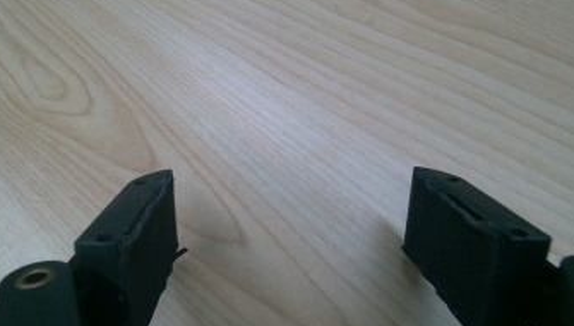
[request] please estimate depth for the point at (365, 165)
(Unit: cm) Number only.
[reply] 12.4
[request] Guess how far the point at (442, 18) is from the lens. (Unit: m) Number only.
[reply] 0.160
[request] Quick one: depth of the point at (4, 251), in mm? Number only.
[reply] 107
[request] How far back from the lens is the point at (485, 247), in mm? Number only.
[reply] 67
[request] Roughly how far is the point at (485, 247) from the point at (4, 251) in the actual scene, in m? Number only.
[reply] 0.127
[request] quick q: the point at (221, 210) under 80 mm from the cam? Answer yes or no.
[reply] no
